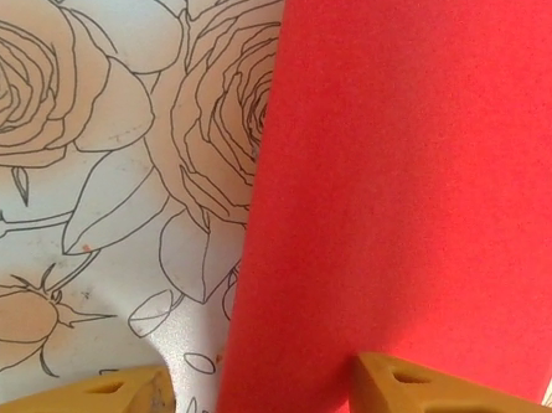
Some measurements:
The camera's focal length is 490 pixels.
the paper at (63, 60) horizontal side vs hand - left
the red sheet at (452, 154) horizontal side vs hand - right
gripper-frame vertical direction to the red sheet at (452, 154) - up
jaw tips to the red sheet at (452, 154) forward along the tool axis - 0.011 meters
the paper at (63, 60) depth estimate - 0.069 meters
